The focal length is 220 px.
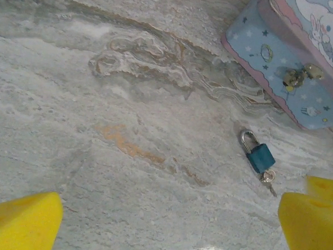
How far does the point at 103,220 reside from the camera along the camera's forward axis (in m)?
0.183

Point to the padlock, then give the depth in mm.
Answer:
(260, 157), 243 mm

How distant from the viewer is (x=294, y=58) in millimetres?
218

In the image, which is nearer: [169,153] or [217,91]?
[169,153]

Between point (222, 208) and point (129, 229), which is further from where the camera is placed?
point (222, 208)

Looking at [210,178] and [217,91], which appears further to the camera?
[217,91]

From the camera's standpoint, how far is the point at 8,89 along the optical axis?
171 millimetres

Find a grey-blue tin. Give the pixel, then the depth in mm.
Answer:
(299,54), 209 mm

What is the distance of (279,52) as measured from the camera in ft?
0.730

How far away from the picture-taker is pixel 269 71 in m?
0.249

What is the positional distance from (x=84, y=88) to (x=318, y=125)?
0.879 feet

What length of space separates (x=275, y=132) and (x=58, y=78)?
24.5cm

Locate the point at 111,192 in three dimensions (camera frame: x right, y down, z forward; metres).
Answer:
(-0.047, 0.057, 0.188)

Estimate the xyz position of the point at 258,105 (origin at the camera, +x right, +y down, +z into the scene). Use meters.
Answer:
(0.111, -0.024, 0.267)

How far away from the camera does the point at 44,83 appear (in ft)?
0.597

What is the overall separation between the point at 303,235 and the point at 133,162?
0.144 metres

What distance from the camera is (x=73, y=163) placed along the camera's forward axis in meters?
0.181

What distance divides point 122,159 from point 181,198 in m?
0.068

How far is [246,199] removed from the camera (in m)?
0.239
